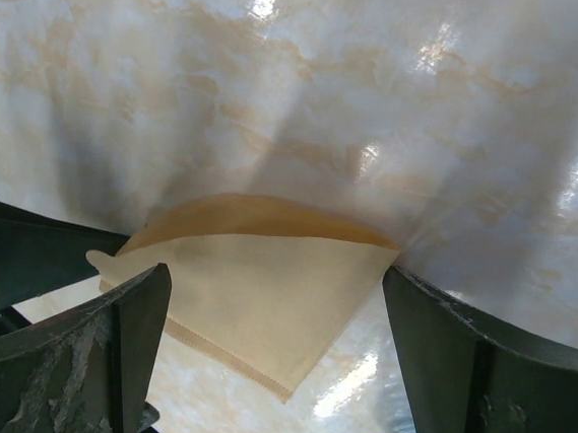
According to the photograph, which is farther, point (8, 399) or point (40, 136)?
point (40, 136)

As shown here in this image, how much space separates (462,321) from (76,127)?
18.7 centimetres

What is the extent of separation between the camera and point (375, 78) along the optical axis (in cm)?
12.4

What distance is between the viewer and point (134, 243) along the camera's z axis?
0.19 m

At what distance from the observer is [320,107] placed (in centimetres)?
13.6

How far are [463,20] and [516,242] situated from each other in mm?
69

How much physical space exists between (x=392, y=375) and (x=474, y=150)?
103 mm

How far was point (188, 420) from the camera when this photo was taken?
0.26 meters

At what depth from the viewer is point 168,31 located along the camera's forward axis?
14.9cm

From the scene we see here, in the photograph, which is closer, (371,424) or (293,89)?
(293,89)

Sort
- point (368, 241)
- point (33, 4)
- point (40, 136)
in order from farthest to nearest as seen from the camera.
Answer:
point (40, 136) > point (33, 4) > point (368, 241)

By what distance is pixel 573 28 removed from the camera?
0.10m

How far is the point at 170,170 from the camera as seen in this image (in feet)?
0.58

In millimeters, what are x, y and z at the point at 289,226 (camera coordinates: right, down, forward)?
(0, 4, 155)

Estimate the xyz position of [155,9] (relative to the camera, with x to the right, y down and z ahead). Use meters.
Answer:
(-0.049, -0.077, 0.147)

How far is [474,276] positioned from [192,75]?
127 mm

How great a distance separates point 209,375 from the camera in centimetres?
23.0

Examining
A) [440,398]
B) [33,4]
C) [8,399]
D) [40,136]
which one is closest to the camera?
[8,399]

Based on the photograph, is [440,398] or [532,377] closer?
[532,377]

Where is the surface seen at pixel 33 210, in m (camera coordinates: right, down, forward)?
(-0.154, -0.004, 0.237)

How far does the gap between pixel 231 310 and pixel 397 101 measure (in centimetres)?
11.9

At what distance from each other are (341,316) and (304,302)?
17mm

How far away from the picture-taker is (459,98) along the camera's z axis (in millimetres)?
117
